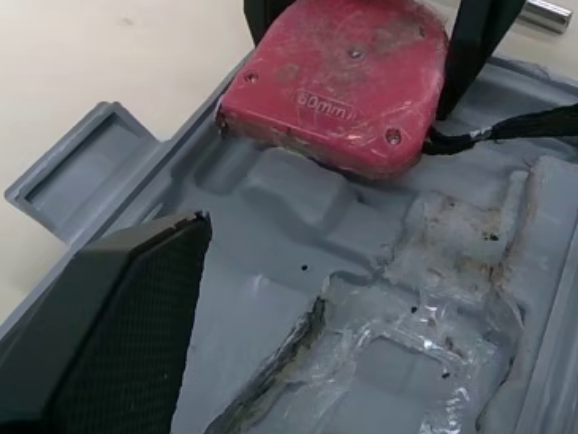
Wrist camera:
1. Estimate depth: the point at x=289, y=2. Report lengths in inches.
8.4 in.
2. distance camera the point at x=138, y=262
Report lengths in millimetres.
77 mm.
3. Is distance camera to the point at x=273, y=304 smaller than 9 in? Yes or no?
Yes.
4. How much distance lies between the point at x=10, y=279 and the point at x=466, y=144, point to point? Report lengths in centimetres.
13.9 cm.
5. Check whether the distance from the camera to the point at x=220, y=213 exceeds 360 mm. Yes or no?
No.
